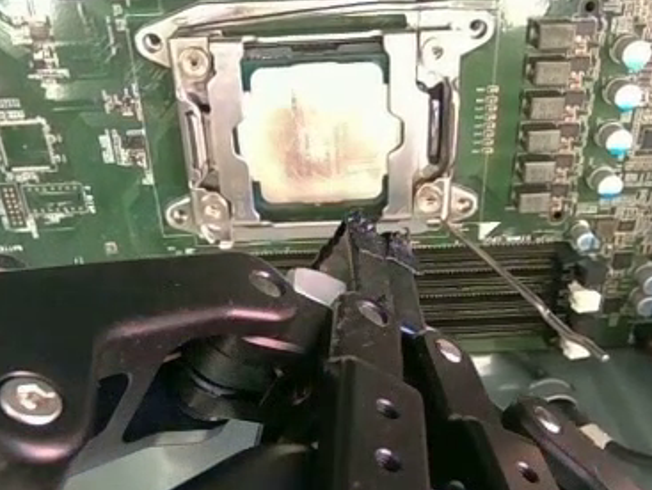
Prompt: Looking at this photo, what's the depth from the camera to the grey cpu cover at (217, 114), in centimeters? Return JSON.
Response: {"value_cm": 21.2}

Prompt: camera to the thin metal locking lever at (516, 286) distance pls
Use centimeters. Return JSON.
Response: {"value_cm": 24.5}

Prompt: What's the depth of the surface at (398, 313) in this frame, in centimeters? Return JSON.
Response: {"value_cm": 13.0}

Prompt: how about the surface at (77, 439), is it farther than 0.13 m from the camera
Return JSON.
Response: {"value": false}

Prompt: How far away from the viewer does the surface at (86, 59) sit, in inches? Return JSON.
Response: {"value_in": 8.3}

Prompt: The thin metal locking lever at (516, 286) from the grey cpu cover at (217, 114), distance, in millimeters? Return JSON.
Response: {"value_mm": 116}

